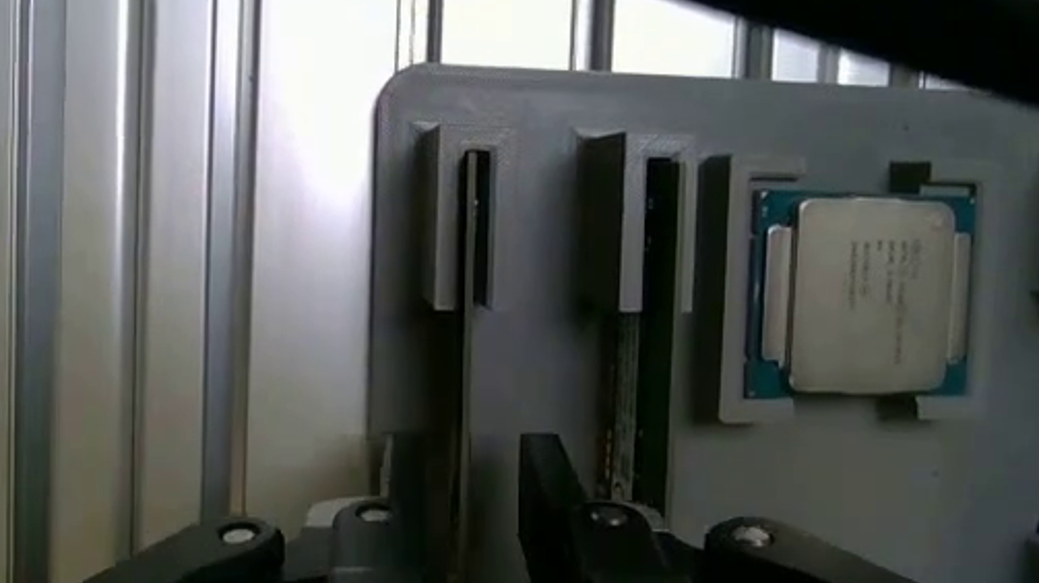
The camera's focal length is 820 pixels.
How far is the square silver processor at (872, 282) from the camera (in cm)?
17.8
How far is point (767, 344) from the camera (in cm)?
17.4
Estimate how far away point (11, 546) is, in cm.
17.2
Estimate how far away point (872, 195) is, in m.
0.175
